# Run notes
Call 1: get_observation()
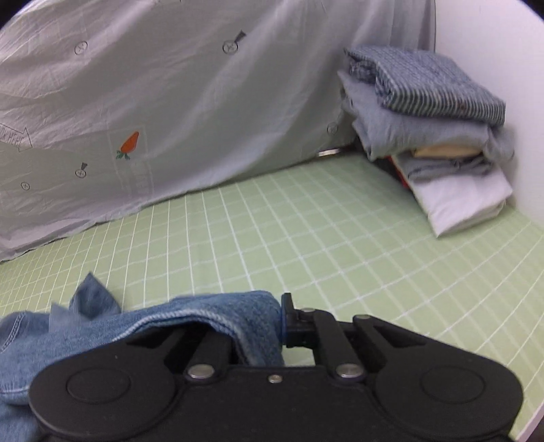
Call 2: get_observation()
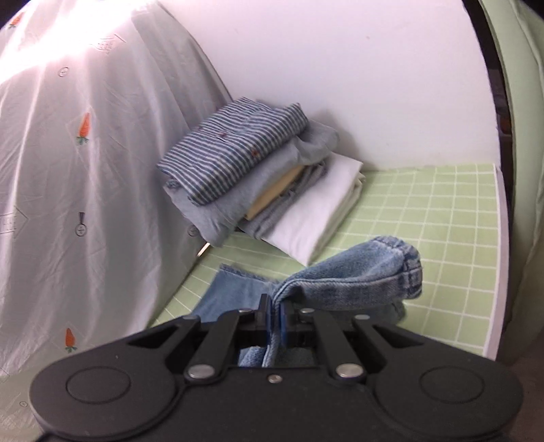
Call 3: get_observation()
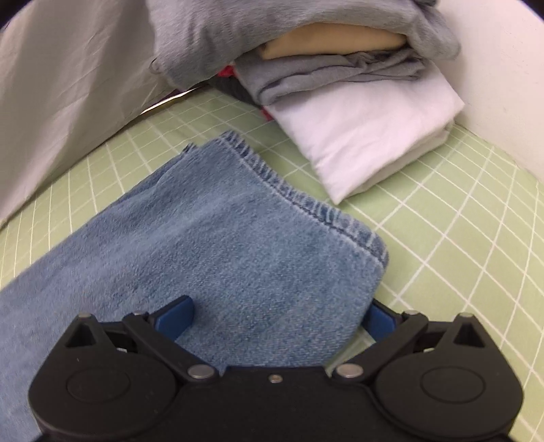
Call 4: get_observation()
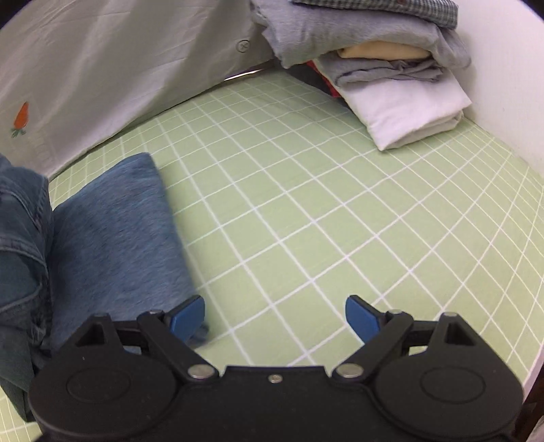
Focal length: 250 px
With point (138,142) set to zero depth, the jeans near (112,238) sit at -128 mm.
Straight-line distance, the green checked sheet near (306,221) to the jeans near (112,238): 203 mm.
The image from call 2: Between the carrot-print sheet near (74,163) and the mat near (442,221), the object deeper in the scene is the carrot-print sheet.
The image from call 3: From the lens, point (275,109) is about 206 mm away.
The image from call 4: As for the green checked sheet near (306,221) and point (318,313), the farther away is the green checked sheet near (306,221).
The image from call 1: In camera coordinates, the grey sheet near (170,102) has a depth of 402 mm.
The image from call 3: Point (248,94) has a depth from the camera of 307 mm.
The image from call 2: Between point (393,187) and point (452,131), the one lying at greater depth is point (393,187).
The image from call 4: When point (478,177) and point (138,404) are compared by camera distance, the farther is point (478,177).
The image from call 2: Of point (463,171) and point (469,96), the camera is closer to point (469,96).
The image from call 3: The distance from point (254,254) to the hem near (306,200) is 55 mm.
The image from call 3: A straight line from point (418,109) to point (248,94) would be 217 mm long.
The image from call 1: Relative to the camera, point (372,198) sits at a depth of 450 mm.
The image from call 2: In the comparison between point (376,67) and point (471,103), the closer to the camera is point (471,103).
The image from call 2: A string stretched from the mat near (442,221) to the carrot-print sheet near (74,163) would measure 718 mm.
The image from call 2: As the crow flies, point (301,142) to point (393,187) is 208 mm.
